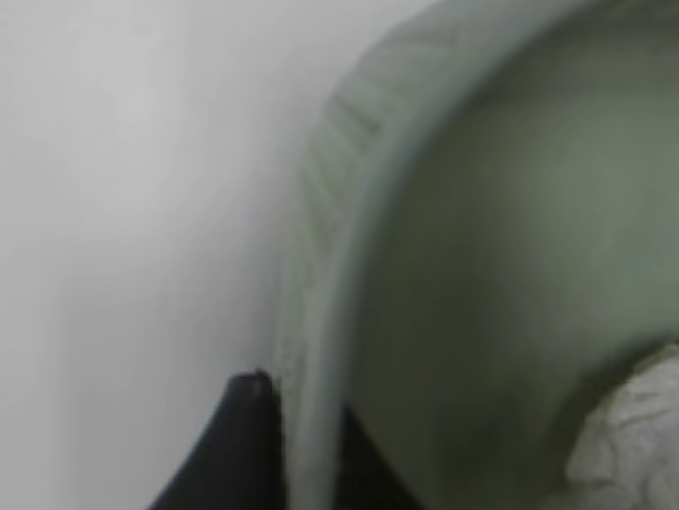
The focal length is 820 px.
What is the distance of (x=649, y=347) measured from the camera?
7.48 inches

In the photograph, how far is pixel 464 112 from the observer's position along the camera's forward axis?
171mm

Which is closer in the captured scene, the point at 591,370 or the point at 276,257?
the point at 591,370

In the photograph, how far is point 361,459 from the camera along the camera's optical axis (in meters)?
0.095

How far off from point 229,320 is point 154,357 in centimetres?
2.2

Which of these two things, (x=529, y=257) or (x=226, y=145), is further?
(x=226, y=145)

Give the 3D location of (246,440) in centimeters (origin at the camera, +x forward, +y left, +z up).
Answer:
(9.7, 1.1, -2.2)

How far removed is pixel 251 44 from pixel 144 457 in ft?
0.366

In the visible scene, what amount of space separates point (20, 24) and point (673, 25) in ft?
0.487

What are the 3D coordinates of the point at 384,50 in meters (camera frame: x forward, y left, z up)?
(0.201, -0.011, 0.050)

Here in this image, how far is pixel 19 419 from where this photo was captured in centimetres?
21.2

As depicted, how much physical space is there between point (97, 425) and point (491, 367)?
0.340 ft

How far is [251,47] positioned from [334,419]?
12.2cm

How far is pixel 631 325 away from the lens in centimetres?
18.8

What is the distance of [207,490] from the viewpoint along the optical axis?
86 millimetres

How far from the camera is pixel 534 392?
7.31 inches

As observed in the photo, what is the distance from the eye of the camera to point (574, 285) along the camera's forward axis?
0.601 ft

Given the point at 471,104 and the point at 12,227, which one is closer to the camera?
the point at 471,104

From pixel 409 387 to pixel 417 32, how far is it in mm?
85

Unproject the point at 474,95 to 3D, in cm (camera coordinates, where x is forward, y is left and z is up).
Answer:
(17.1, -2.8, 3.3)

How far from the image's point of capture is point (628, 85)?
177mm
